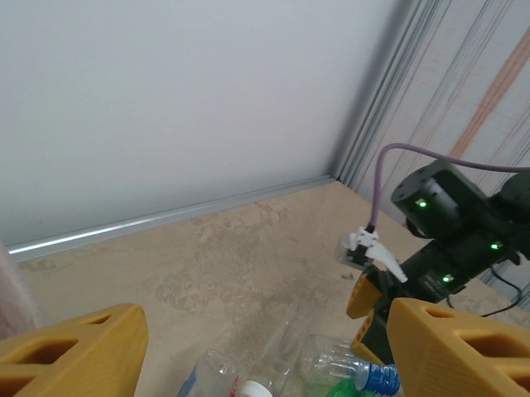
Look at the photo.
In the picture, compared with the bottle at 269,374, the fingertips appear higher.
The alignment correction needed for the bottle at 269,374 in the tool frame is 0.8 cm right and 33.0 cm down.
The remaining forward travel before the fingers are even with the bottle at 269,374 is 21.2 cm.
